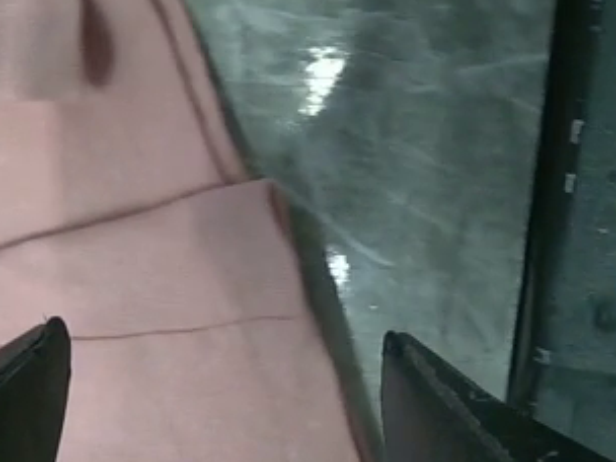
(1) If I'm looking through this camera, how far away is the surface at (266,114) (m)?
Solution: 0.186 m
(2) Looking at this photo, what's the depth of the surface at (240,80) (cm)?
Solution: 18.6 cm
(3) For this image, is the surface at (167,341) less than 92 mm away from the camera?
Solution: No
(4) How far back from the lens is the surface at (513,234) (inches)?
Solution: 7.1 in
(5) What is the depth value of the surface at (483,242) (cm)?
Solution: 18.3 cm
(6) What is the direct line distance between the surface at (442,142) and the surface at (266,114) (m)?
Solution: 0.041 m
